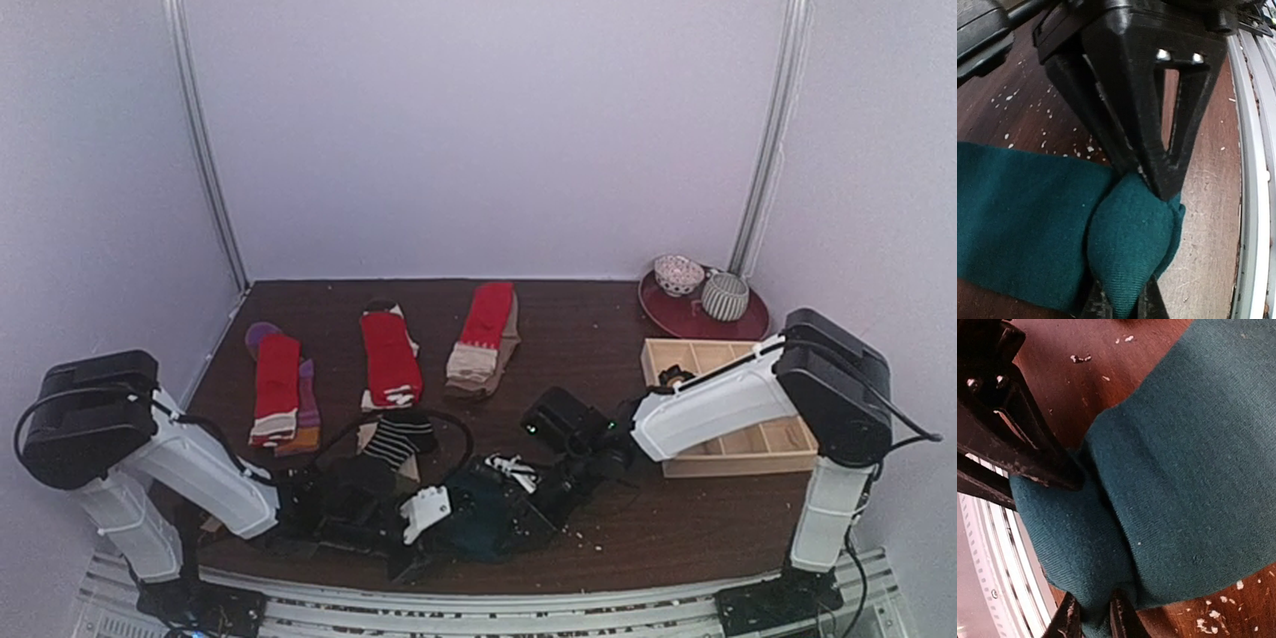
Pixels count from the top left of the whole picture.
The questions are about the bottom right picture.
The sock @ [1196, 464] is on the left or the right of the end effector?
Relative to my fingers, the sock @ [1196, 464] is on my right.
